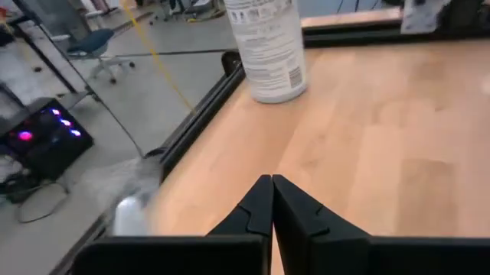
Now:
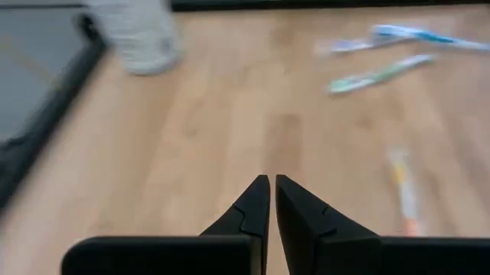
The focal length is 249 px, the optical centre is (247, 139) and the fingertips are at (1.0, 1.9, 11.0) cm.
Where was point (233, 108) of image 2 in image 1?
[362, 145]
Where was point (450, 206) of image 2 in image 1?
out of view
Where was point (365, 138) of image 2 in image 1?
out of view
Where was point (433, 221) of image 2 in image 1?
out of view
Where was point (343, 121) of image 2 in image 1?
out of view
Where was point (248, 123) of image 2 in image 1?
[379, 163]
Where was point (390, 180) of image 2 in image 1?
out of view
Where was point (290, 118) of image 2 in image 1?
[440, 166]
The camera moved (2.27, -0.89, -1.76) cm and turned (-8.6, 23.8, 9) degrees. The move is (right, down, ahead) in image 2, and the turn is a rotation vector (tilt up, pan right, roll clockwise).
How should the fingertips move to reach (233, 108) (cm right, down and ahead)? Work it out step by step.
Match in image 1: (362, 145)
Lens distortion: small
Without the rotation = (362, 145) rotated by (8.6, -23.8, -9) degrees = (249, 99)
Shift in x = 249 − 233 = 16 px
Pixels from centre = 249 − 247 = 2 px
Depth = (focal length × move right − pixels from centre × move ahead) / shift = (249 × 2.27 − 2 × (-1.76)) / 16 = (565.23 − (-3.52)) / 16 = 568.75 / 16 = 35.5 cm
Right of the camera = (x − centre x) × depth / focal length = (233 − 247) × 35.5 / 249 = -2.0 cm
Down from the camera = (y − centre y) × depth / focal length = (108 − 139) × 35.5 / 249 = -4.4 cm
From the fingertips = (right, down, depth) − fingertips = (-2.0, -4.4, 35.5) − (1.0, 1.9, 11.0) = (-3.0, -6.3, 24.5) cm
Would the fingertips close on that exact spot? no
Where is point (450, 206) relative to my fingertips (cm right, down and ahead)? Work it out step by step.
Match in image 1: out of view, so can't triangulate
Estimated depth ≈ 25.6 cm
Right of the camera ≈ 21.3 cm
Down from the camera ≈ 7.0 cm
From the fingertips = (right, down, depth) − fingertips = (21.3, 7.0, 25.6) − (1.0, 1.9, 11.0) = (20.3, 5.1, 14.6) cm
Would the fingertips close on that exact spot? no
